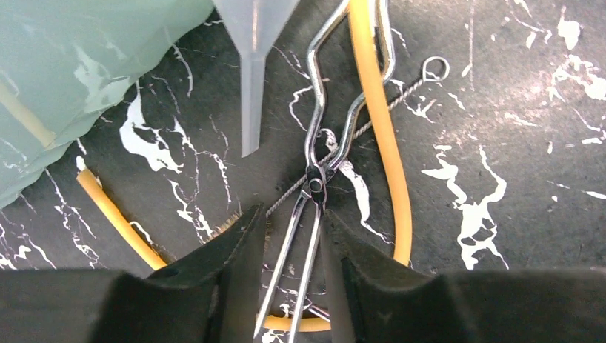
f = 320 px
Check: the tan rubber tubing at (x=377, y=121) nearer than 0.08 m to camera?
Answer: No.
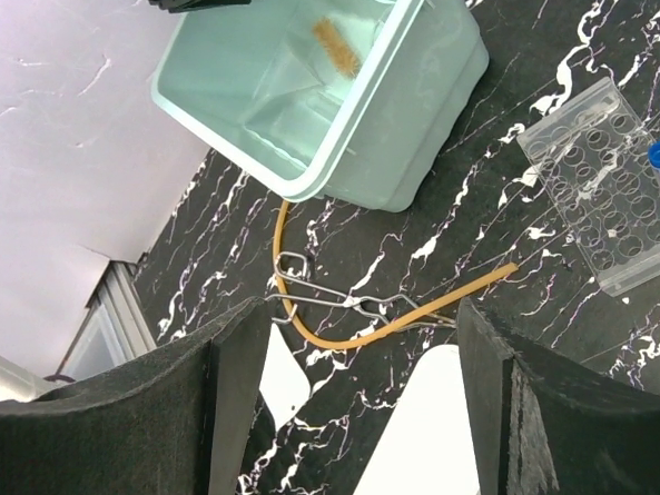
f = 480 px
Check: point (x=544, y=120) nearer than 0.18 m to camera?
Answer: No.
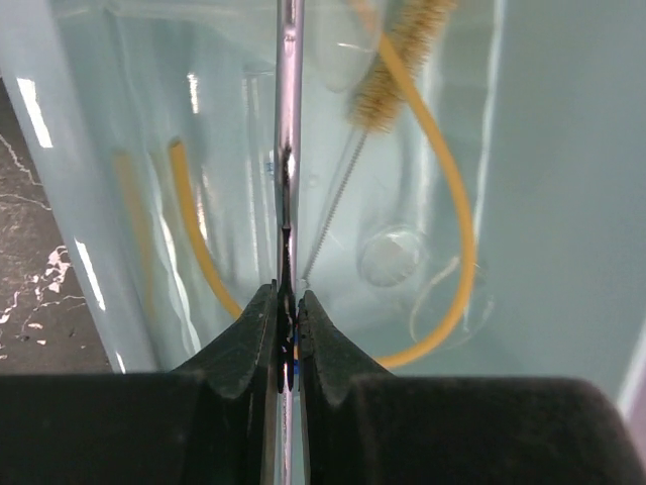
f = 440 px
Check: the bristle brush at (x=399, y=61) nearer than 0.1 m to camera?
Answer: No.
